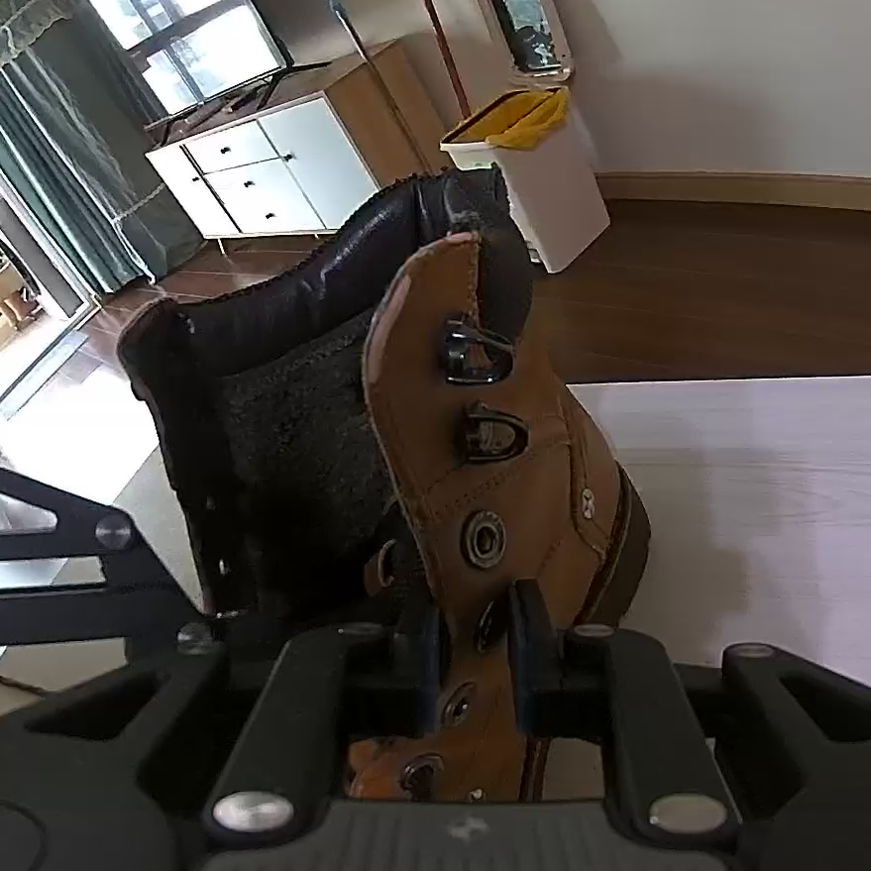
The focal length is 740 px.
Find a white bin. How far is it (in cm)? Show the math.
Pixel: (558, 210)
Edges: (484, 108), (596, 237)
Size in pixels = √((596 − 484)² + (237 − 108)²) = 171 px
Physical size ≈ 41.1 cm
Depth = focal length × physical size ÷ size in pixels = 740 × 41.1 ÷ 171 = 177.9 cm
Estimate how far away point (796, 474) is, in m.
0.27
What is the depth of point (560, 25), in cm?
147.3
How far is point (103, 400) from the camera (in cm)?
256.0
